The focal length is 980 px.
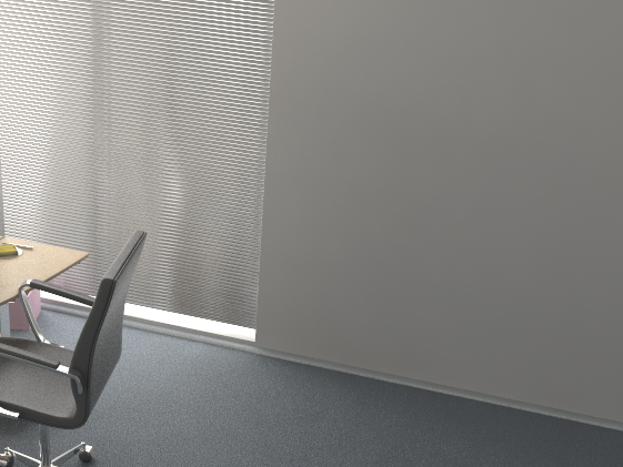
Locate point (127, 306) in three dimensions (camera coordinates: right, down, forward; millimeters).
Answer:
(-1011, 403, 5395)

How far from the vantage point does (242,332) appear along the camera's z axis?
205 inches

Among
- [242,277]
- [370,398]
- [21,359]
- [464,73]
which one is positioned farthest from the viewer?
[242,277]

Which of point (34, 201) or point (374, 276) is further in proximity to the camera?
point (34, 201)

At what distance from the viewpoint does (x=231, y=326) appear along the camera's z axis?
526cm

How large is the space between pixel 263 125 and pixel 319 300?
902mm

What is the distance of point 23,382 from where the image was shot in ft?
11.8

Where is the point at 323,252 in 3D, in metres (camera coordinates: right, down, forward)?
(0.06, 0.09, 4.83)

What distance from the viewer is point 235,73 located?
475 centimetres

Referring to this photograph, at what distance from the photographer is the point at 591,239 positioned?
4415mm

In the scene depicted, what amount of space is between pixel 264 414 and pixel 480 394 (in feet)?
3.56

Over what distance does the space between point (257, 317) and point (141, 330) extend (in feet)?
2.18

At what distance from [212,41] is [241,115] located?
14.6 inches

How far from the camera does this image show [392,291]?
4784 millimetres

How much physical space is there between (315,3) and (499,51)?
84 centimetres

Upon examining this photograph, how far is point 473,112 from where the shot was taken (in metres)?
4.40

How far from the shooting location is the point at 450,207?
15.0 ft

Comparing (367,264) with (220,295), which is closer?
(367,264)

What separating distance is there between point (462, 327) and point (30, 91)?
2500 mm

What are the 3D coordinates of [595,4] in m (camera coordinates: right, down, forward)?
(1.17, -0.94, 4.11)

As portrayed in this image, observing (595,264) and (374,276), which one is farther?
(374,276)

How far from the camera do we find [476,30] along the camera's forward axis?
428cm

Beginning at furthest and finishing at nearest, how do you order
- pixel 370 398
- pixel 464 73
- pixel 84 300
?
pixel 370 398 > pixel 464 73 > pixel 84 300
